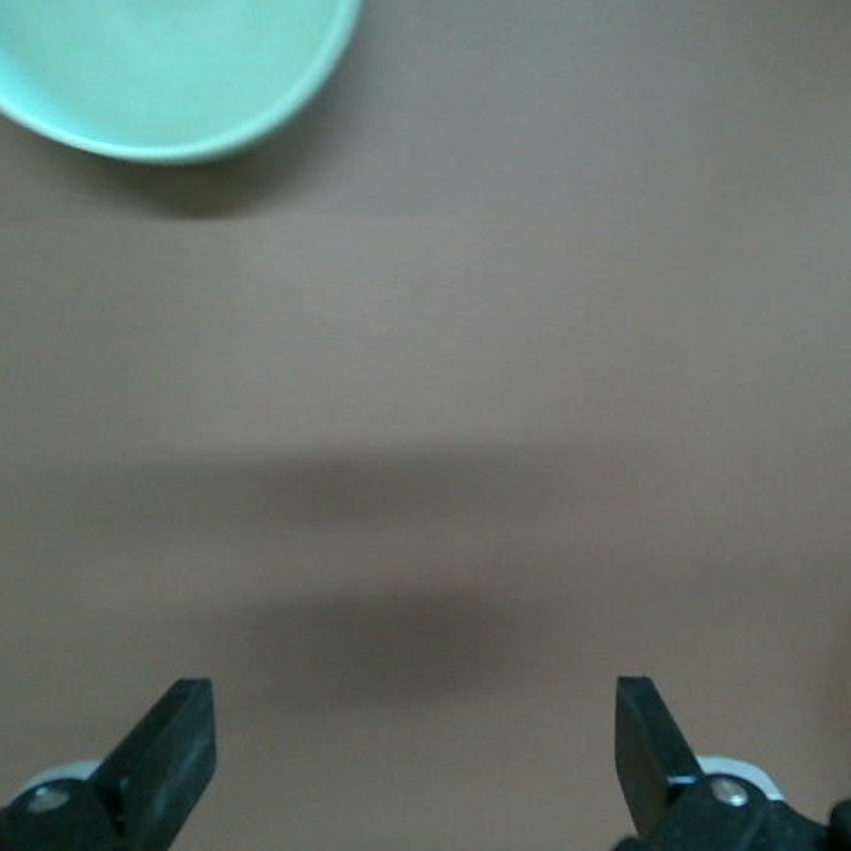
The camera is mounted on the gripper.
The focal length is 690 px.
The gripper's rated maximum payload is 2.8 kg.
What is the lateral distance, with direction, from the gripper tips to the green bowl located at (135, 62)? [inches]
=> 4.2 inches to the left.
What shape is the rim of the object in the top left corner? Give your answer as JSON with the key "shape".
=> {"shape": "round"}
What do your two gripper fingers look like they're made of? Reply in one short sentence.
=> They look like black plastic with metal screws.
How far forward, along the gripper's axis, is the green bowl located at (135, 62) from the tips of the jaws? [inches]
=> About 3.9 inches.
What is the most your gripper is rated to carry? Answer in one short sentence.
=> My gripper is rated to carry at most 2.8 kg.
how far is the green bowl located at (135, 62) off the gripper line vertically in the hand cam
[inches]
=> 7.4 inches up.
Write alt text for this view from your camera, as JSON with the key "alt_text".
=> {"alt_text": "An open black gripper over a plain brownish-grey surface, with part of a mint-green dish at the top left."}
